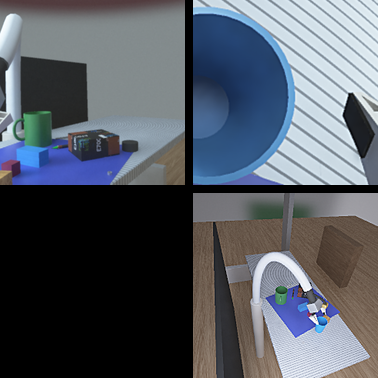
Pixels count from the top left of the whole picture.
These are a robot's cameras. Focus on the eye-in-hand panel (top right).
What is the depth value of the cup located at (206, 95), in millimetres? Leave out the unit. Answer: 192
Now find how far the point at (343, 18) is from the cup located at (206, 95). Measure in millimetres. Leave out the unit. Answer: 136
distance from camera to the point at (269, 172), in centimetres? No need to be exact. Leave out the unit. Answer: 21
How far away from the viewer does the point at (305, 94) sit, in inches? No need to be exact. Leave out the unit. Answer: 9
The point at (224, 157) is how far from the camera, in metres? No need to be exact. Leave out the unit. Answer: 0.13
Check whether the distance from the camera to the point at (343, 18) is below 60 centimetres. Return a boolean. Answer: true
